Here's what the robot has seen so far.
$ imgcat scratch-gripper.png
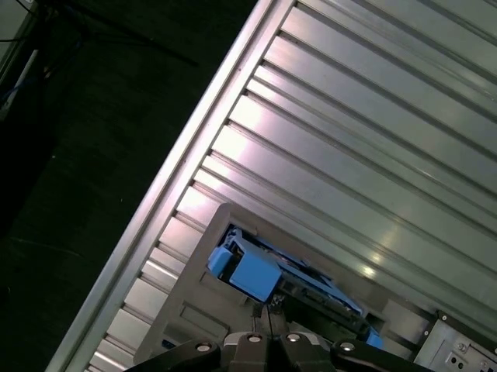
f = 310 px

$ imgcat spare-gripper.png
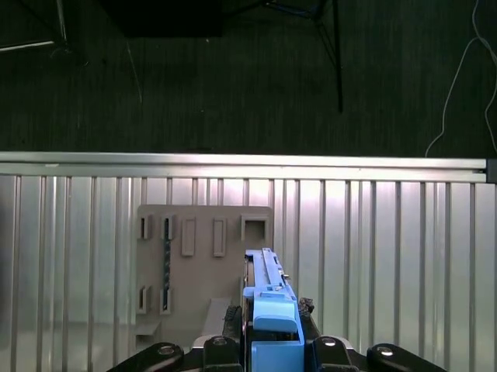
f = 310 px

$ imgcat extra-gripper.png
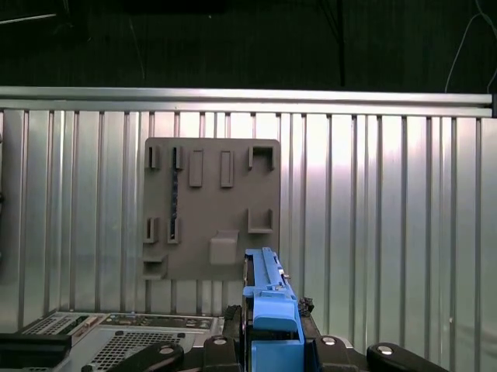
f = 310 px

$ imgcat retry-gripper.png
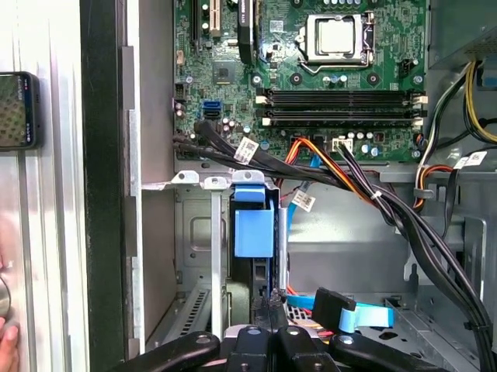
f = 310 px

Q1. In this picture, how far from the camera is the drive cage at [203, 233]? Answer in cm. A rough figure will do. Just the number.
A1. 32

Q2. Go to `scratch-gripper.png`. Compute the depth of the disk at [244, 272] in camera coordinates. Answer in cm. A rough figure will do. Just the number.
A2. 19

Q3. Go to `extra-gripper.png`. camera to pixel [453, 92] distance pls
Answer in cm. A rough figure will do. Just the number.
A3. 125

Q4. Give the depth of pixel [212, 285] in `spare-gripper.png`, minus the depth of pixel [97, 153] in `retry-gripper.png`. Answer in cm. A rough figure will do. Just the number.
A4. 31

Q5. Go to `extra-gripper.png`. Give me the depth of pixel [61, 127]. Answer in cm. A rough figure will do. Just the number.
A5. 47

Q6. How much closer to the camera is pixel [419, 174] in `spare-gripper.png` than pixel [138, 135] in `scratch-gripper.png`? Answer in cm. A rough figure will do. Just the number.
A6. 61

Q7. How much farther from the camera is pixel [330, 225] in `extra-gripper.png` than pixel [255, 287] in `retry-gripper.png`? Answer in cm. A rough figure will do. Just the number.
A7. 30

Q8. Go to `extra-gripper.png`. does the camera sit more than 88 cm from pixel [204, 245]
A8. no

